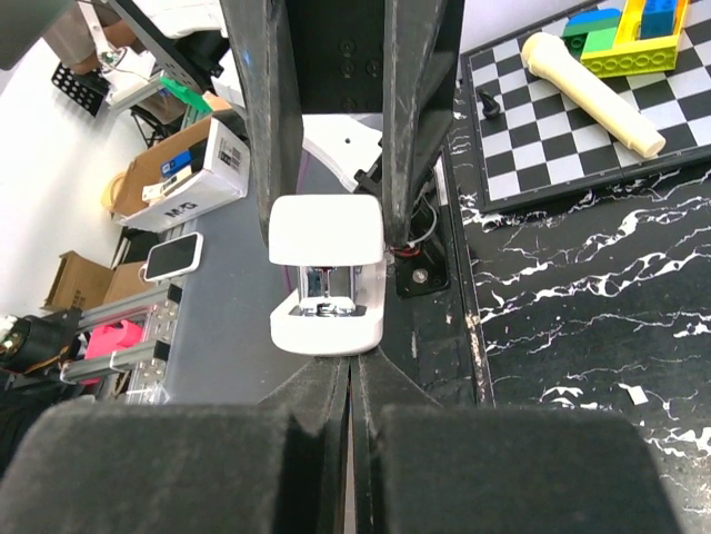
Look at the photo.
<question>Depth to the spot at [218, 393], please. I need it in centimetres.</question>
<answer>64.2 cm</answer>
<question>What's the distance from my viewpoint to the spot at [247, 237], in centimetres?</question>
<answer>77.2 cm</answer>
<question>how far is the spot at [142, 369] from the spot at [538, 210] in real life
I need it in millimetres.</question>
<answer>668 mm</answer>
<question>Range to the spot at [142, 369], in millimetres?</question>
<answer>739 mm</answer>
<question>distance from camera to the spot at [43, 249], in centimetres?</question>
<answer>206.8 cm</answer>
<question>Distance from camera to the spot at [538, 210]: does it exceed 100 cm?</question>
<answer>no</answer>
